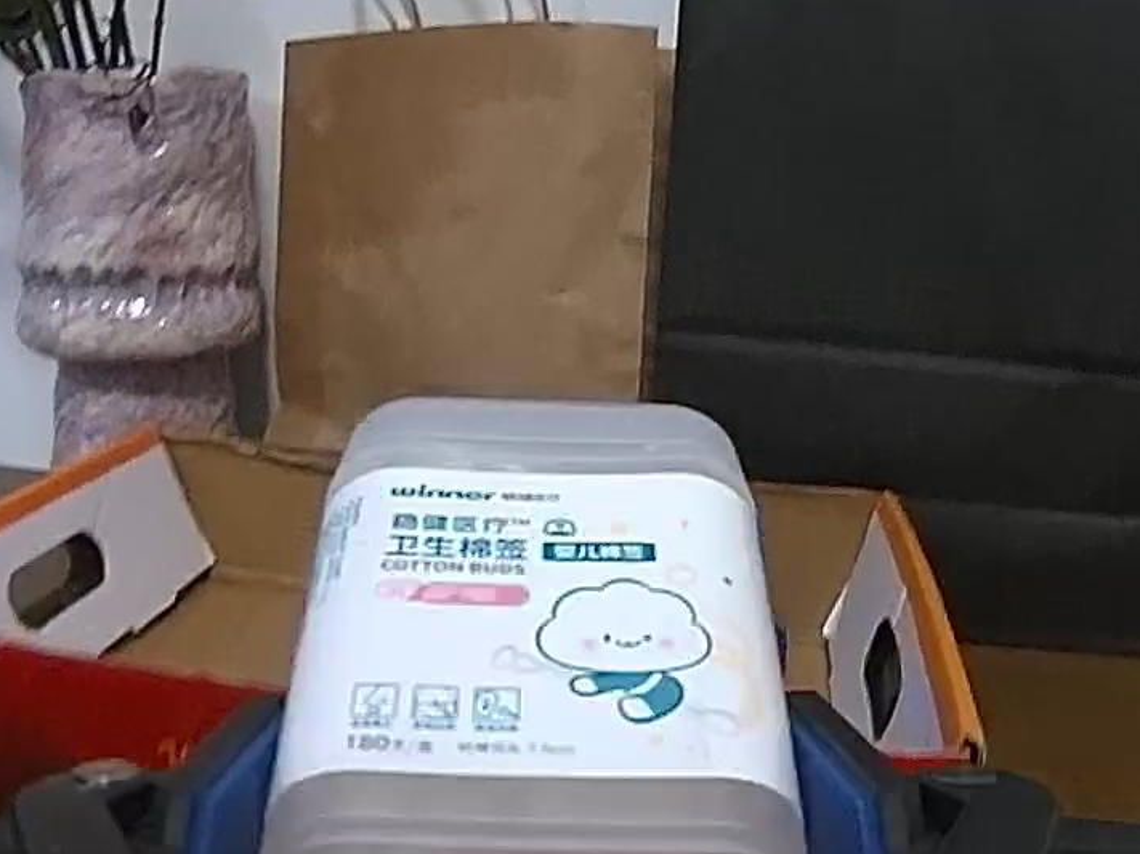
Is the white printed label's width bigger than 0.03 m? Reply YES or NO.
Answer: YES
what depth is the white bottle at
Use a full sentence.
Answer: Along the camera's viewing axis, the white bottle is 0.115 m out.
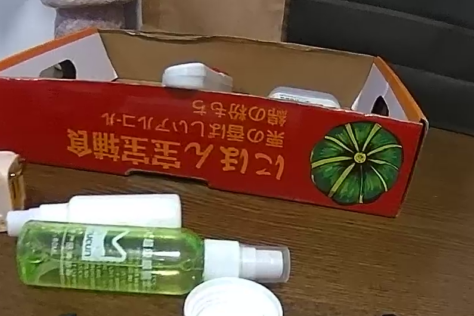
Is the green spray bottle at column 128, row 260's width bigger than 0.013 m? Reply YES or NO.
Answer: YES
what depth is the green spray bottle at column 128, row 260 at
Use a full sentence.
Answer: Along the camera's viewing axis, the green spray bottle at column 128, row 260 is 0.194 m out.
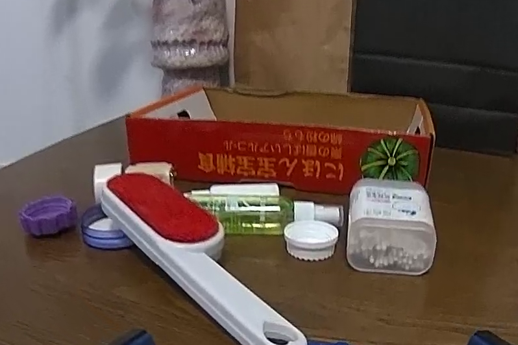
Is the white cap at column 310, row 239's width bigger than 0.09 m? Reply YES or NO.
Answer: NO
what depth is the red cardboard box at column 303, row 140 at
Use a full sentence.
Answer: Along the camera's viewing axis, the red cardboard box at column 303, row 140 is 0.476 m out.
